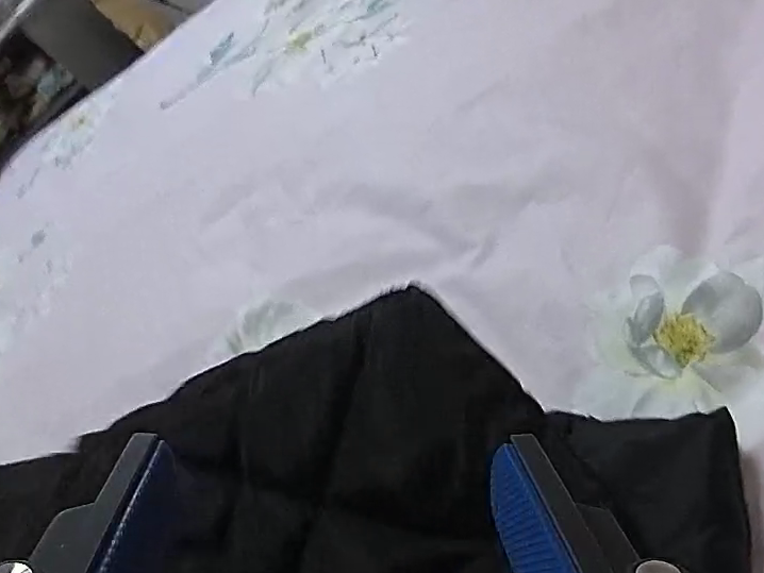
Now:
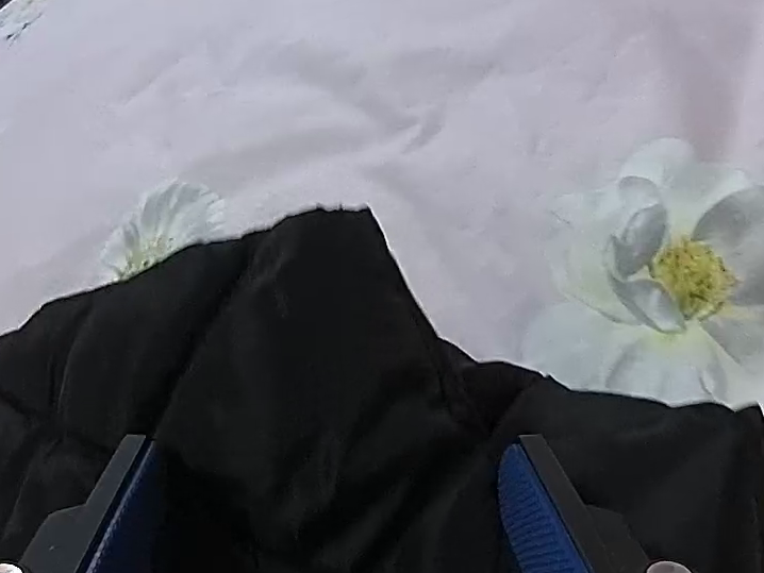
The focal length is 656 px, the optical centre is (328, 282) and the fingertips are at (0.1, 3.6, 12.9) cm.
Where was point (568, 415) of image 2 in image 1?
[590, 442]
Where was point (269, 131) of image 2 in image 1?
[355, 254]
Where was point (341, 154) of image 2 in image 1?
[419, 270]
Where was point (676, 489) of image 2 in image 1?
[665, 491]
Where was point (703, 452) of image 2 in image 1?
[685, 452]
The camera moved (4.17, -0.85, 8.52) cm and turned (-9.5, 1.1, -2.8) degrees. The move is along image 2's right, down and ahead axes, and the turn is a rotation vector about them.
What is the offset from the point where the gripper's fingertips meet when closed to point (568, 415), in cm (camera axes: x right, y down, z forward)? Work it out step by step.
Same point in image 1: (590, 442)
Lens distortion: too large to triangulate
Depth by eye ≈ 14.3 cm
Right of the camera ≈ 5.6 cm
Down from the camera ≈ 3.1 cm
Offset = (right, down, depth) − fingertips = (5.6, 3.1, 14.3) − (0.1, 3.6, 12.9) = (5.5, -0.5, 1.4) cm
If I closed now, would that point be between the fingertips? no
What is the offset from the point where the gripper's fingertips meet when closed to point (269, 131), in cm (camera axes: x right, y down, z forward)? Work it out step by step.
Same point in image 1: (355, 254)
Lens distortion: small
Without the rotation = (355, 254) rotated by (9.5, -1.1, 2.8) degrees = (347, 144)
Disparity in x = 347 − 269 = 78 px
Pixels from centre = 347 − 328 = 19 px
Depth = (focal length × move right − pixels from centre × move ahead) / disparity = (656 × 4.17 − 19 × 8.52) / 78 = (2735.52 − 161.88) / 78 = 2573.64 / 78 = 33.0 cm
Right of the camera ≈ -3.0 cm
Down from the camera ≈ -7.8 cm
Offset = (right, down, depth) − fingertips = (-3.0, -7.8, 33.0) − (0.1, 3.6, 12.9) = (-3.1, -11.4, 20.1) cm
If I closed now, would that point be between the fingertips? no
